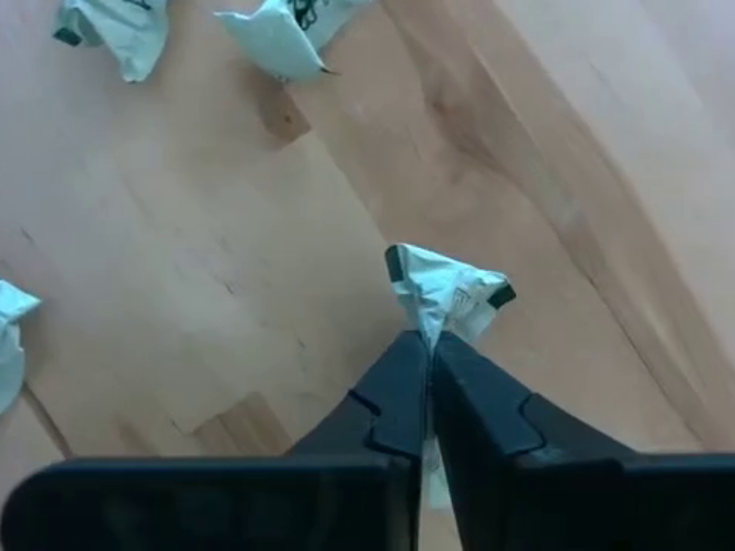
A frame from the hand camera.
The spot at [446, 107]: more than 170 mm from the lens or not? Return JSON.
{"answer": false}
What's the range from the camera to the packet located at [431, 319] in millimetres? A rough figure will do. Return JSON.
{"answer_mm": 103}
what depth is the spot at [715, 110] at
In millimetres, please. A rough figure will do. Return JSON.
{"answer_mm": 122}
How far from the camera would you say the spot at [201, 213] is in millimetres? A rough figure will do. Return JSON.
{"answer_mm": 116}
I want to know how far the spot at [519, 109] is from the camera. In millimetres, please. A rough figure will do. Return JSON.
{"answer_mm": 120}
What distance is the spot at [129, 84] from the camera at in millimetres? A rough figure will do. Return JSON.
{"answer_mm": 116}
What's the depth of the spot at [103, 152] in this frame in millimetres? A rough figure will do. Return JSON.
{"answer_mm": 115}
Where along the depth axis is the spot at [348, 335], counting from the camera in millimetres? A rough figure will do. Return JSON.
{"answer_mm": 116}
